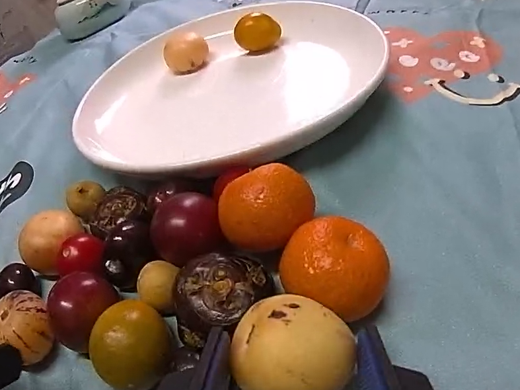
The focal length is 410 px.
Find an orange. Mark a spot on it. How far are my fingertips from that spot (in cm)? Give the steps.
Where the fingertips would meet: pixel (300, 348), depth ≈ 12.9 cm
Orange: pixel (333, 261), depth ≈ 15.8 cm
Forward = object depth - fingertip depth = 15.8 - 12.9 = 2.9 cm
Right of the fingertips ≈ 1.3 cm
Down from the fingertips ≈ -2.7 cm
Distance = sqrt(forward^2 + right^2 + down^2) = sqrt(2.9^2 + 1.3^2 + (-2.7)^2) = 4.2 cm
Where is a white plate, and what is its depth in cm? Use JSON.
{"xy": [145, 121], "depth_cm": 30.8}
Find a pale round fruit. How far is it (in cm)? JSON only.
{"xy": [293, 353], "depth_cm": 11.6}
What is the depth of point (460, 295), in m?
0.173
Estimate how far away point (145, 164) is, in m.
0.219
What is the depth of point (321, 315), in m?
0.127
